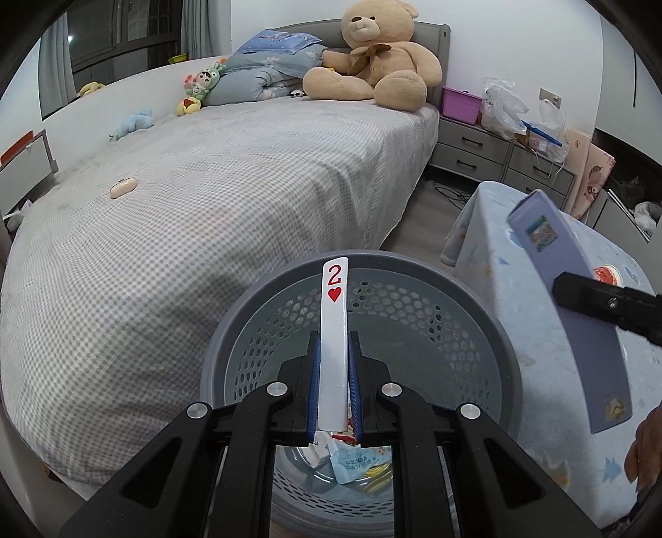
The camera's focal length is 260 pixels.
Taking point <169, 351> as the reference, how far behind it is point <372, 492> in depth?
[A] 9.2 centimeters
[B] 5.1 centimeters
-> [A]
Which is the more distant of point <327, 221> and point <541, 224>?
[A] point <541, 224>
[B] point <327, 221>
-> [B]
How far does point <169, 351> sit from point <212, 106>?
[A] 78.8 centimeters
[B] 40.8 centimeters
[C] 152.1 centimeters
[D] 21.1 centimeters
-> [C]
